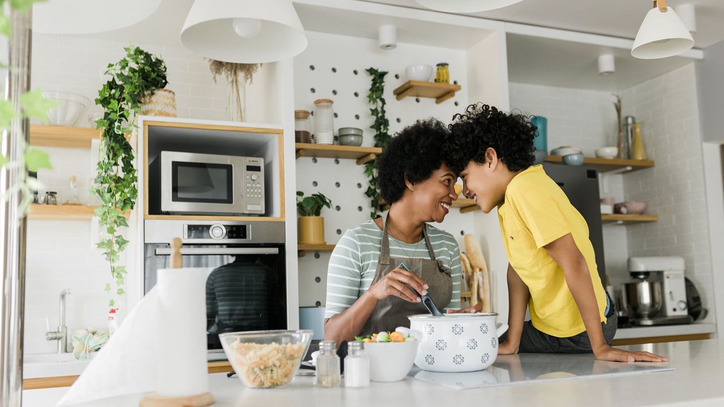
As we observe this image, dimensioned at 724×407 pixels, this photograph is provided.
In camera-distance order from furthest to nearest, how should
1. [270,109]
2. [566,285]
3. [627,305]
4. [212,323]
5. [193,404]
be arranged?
[627,305]
[270,109]
[212,323]
[566,285]
[193,404]

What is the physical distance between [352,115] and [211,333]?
62.5 inches

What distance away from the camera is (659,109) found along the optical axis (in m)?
4.83

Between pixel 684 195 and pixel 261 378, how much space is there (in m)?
4.23

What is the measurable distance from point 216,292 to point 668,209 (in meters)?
3.44

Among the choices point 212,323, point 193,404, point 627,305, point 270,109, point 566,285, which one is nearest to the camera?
point 193,404

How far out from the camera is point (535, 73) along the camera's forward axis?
4680 mm

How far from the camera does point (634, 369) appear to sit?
140 cm

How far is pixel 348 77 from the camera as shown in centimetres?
390

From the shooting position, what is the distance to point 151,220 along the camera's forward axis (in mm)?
2918

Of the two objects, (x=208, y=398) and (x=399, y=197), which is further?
(x=399, y=197)

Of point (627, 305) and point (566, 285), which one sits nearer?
point (566, 285)

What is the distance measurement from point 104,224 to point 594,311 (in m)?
2.37

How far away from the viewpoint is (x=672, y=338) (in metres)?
4.22

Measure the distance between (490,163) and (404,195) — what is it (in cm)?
44

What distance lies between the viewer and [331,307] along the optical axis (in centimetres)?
216

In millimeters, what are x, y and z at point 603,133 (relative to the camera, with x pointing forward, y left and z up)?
(5094, -1921, 560)

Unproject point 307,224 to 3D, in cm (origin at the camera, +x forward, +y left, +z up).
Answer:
(346, 29, -11)

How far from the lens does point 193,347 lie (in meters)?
1.07

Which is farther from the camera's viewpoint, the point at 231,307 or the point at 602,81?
the point at 602,81

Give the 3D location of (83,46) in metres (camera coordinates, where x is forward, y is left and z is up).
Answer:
(3.88, 1.68, 0.95)

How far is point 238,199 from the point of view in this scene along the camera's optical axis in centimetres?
313

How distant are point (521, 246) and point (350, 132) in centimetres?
195
